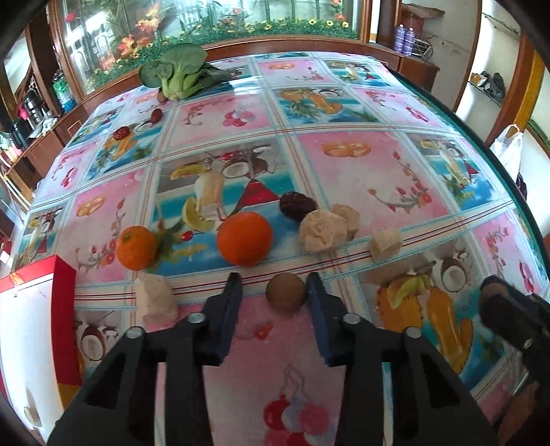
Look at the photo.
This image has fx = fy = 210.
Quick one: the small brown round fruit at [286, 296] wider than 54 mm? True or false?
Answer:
False
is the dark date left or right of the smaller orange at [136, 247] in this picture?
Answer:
Right
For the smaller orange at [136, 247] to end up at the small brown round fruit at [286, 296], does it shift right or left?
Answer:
Right
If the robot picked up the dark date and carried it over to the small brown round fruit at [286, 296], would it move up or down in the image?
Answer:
Down
